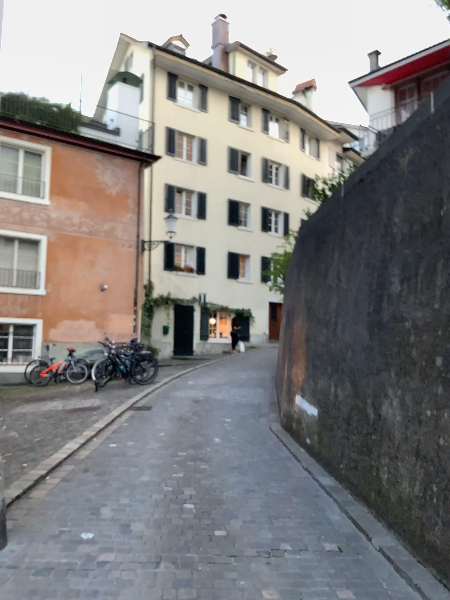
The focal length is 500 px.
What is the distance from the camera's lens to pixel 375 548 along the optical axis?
10.4ft

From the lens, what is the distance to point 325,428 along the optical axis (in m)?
4.88

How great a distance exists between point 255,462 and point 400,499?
1.92m

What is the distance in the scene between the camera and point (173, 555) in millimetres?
2977

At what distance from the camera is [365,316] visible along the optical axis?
13.9 ft

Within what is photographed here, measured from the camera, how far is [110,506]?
12.1 ft

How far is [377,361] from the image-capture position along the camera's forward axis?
3.94 metres

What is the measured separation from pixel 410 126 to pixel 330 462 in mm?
2948

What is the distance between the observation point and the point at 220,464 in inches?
191

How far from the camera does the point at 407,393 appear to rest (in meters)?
3.40

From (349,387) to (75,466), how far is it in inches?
103

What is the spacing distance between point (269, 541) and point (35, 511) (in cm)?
167

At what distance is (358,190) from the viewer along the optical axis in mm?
4785

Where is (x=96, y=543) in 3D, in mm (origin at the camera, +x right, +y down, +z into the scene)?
(-781, 1527, 3078)

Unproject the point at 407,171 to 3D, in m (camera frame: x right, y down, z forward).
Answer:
(1.36, -0.91, 3.74)

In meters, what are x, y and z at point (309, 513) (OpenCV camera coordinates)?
(0.63, 1.62, 3.73)
